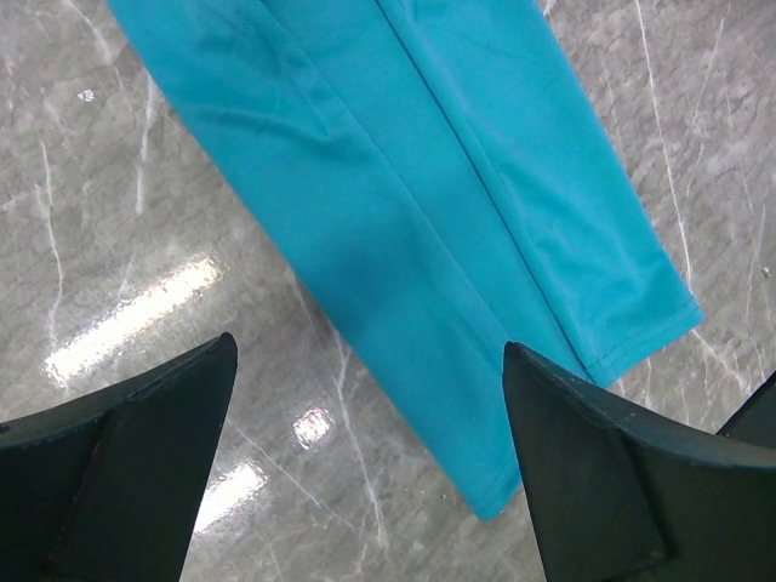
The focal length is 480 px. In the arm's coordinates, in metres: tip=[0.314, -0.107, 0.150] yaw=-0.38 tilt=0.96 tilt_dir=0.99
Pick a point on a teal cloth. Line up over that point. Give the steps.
Teal cloth: pixel (416, 146)
Spot straight below the gripper: (313, 334)
Gap right in the image ≈ 0.062 m
Gap up in the image ≈ 0.120 m
Image right, in the arm's axes = (cos(yaw), sin(yaw)) = (cos(-0.38), sin(-0.38)) = (0.929, -0.371)
Image up, in the arm's axes = (-sin(yaw), cos(yaw)) = (0.371, 0.929)
Move = gap right * image right + gap up * image up = 0.062 * (0.929, -0.371) + 0.120 * (0.371, 0.929) = (0.102, 0.088) m
New position = tip + move = (0.314, -0.107) + (0.102, 0.088) = (0.416, -0.019) m
Distance to move = sqrt(0.102^2 + 0.088^2) = 0.135 m
Lined up to begin with (within 0.02 m)? 0.135 >= 0.02, so no
